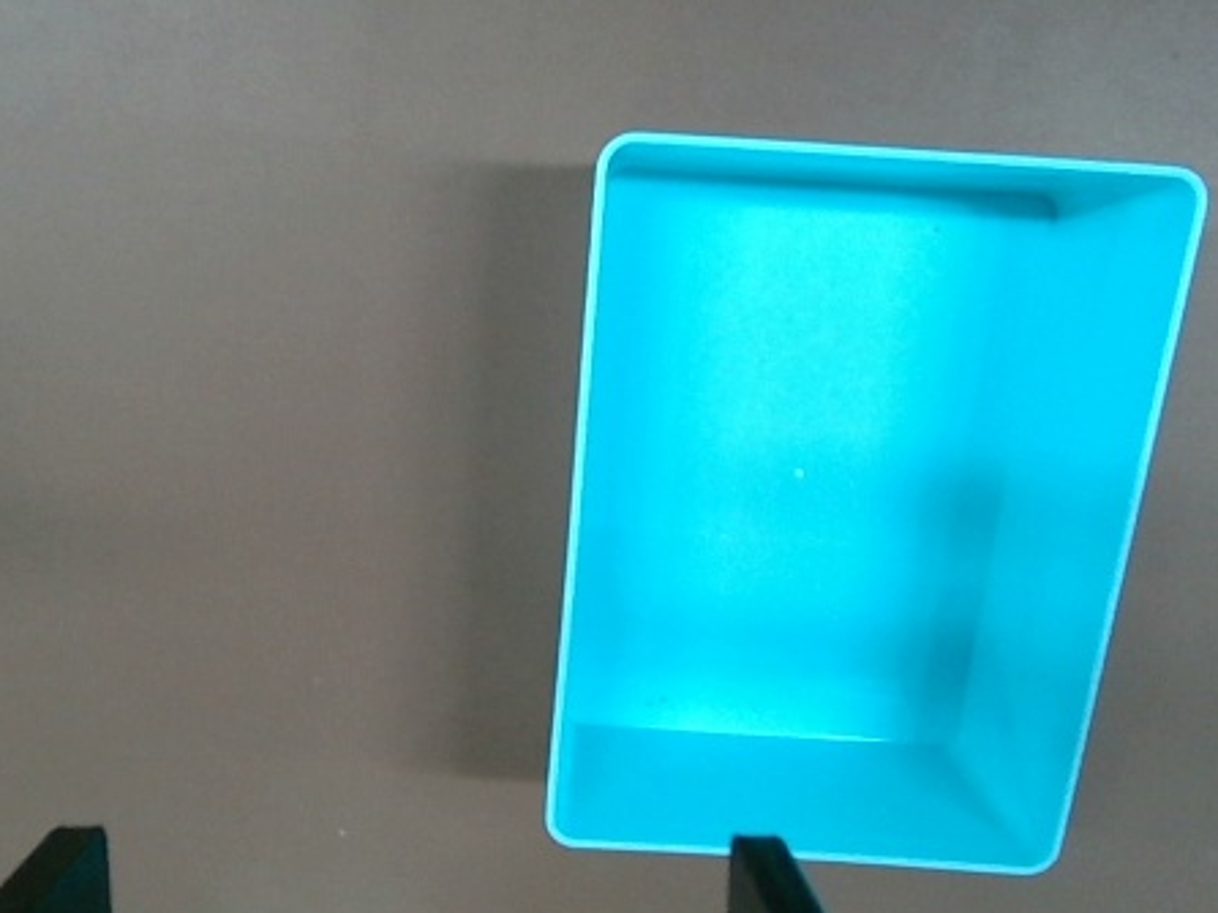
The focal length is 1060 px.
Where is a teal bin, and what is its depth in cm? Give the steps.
Pixel: (878, 366)
Edges: (575, 482), (1132, 526)
Apparent size = sqrt((1132 - 575)^2 + (526 - 482)^2) = 559 px
Physical size ≈ 25.2 cm
Depth = focal length * physical size / apparent size = 1060 * 25.2 / 559 = 47.8 cm
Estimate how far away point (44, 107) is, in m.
0.51
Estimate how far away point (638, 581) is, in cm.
56.4
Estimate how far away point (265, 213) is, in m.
0.52
